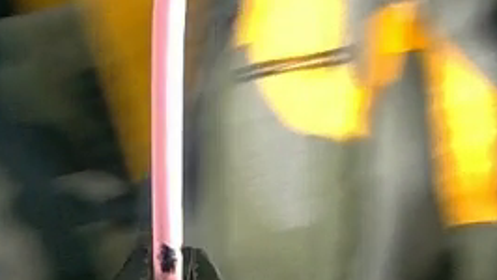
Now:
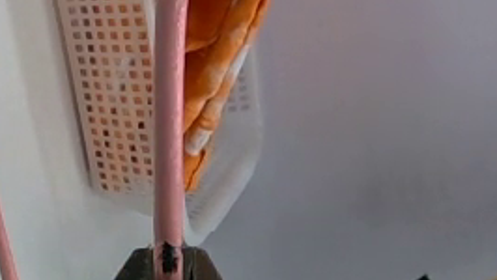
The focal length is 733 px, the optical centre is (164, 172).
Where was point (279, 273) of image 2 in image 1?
out of view
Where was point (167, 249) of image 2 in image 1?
on the gripper
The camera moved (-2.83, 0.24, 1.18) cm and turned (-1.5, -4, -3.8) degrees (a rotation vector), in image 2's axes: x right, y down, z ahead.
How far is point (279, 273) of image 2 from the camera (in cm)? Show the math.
In image 1: out of view, so can't triangulate
Depth by eye ≈ 88.6 cm
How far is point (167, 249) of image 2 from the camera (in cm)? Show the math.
In image 1: it moves with the camera, so can't triangulate
Depth by eye ≈ 13.1 cm
